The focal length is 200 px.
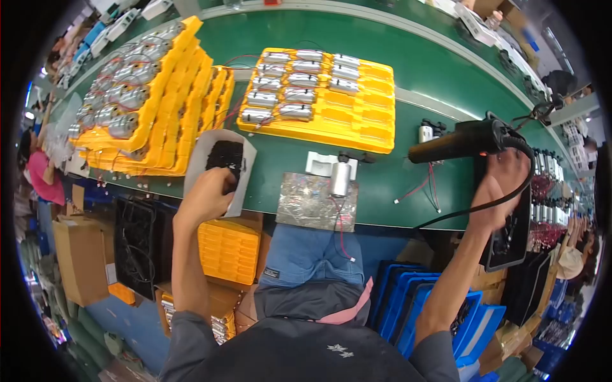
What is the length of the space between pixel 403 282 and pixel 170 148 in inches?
37.45

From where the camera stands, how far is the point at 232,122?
371mm

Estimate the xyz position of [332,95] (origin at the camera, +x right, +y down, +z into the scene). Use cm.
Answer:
(4.1, -20.3, 37.8)

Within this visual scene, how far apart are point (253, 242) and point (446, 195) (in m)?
0.73

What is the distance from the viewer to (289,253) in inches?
17.85

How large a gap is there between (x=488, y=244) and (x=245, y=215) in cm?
92.8

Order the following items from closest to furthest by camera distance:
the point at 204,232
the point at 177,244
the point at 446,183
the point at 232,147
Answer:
the point at 177,244 → the point at 232,147 → the point at 446,183 → the point at 204,232

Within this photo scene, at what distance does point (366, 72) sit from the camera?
0.40 meters

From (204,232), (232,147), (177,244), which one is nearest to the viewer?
(177,244)

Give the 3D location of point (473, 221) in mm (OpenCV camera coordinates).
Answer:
(246, 47, 222)

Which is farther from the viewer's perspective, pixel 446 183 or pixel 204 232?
pixel 204 232

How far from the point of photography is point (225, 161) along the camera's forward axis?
1.205 feet

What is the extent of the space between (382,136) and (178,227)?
1.334ft

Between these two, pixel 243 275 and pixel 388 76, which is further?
pixel 243 275

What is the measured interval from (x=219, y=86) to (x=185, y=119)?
13.2 cm

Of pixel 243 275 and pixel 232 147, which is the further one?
pixel 243 275

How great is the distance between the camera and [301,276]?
0.43m

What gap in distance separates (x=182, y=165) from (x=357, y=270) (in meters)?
0.47

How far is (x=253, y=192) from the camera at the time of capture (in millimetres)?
377

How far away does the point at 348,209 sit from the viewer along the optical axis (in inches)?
14.56

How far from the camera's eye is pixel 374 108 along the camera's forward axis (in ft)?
1.25

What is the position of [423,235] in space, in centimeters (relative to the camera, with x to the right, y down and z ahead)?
(72.4, 28.8, 110.5)

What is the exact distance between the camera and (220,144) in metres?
0.36
